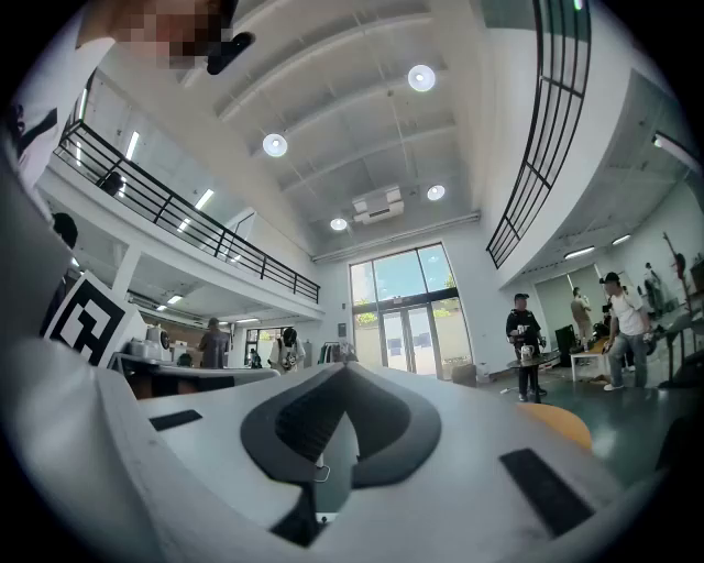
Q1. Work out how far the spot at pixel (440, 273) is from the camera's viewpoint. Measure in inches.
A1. Somewhere near 186.8 inches.

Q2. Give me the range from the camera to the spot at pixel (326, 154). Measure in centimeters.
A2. Somewhere near 390.4 centimeters.

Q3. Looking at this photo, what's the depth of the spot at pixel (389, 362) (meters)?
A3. I'd say 4.556 meters.

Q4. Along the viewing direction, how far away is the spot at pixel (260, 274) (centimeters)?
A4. Depth: 386.7 centimeters.

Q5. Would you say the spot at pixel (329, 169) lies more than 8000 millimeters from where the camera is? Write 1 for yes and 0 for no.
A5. 0

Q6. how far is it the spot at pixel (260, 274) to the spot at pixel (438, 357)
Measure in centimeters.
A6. Around 523.1 centimeters, point to point.

